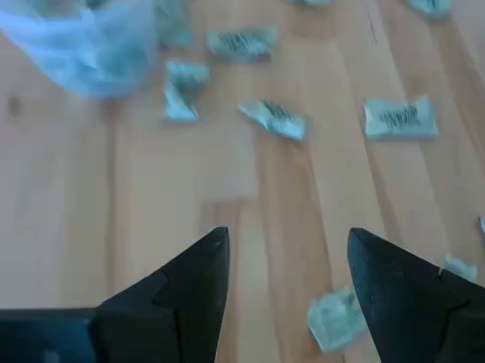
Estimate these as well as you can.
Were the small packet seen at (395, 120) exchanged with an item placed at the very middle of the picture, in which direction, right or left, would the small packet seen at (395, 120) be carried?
left
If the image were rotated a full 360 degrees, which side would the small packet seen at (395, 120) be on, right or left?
right
